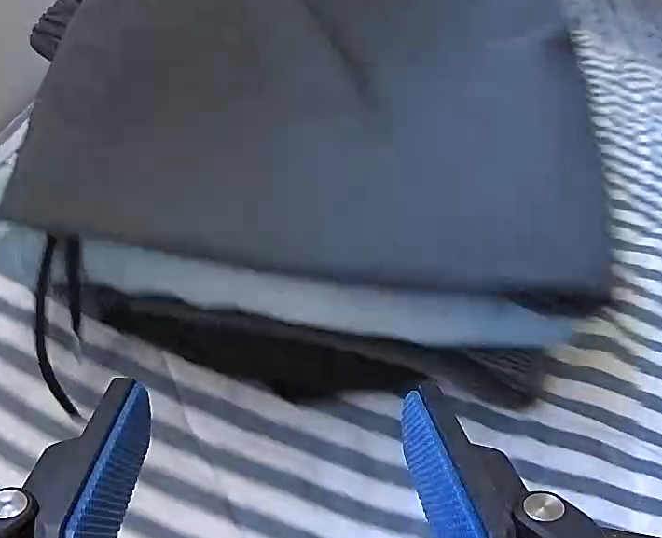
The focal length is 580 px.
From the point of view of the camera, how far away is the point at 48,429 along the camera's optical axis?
230 mm

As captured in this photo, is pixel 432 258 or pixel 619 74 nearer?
pixel 432 258

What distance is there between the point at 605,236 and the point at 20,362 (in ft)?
0.845

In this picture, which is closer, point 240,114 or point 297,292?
point 240,114

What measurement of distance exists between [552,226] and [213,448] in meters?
0.164

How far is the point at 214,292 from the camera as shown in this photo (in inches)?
9.06

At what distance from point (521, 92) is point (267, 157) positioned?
0.102 metres

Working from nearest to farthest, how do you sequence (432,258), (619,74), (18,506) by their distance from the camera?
1. (18,506)
2. (432,258)
3. (619,74)

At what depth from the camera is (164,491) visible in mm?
217

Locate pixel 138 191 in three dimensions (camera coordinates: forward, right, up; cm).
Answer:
(15.8, -5.5, 2.2)

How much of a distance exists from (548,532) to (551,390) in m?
0.232

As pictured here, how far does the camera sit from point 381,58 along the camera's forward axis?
0.672 ft

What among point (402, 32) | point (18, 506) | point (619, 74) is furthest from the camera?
point (619, 74)

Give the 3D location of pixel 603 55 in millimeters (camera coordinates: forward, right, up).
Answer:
(602, 331, 248)

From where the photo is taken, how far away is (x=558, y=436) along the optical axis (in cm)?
26.3

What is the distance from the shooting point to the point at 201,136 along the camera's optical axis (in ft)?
0.557

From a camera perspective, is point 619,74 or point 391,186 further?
point 619,74

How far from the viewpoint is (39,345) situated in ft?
0.793

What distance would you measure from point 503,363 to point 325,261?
13.5 cm

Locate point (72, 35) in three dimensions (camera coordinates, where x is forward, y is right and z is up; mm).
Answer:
(161, -82, 75)

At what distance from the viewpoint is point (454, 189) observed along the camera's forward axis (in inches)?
7.09

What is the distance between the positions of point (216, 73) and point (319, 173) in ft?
0.158

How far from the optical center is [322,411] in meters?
0.260
